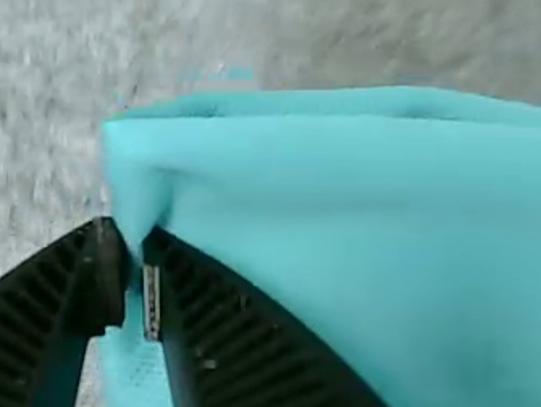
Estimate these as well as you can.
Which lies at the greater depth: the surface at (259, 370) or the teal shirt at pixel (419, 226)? the teal shirt at pixel (419, 226)
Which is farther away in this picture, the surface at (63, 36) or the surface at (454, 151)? the surface at (63, 36)
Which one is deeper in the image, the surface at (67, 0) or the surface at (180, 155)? the surface at (67, 0)
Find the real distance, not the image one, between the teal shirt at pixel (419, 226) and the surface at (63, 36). 123 millimetres
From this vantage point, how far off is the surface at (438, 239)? 128 millimetres
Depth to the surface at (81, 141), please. 211 millimetres
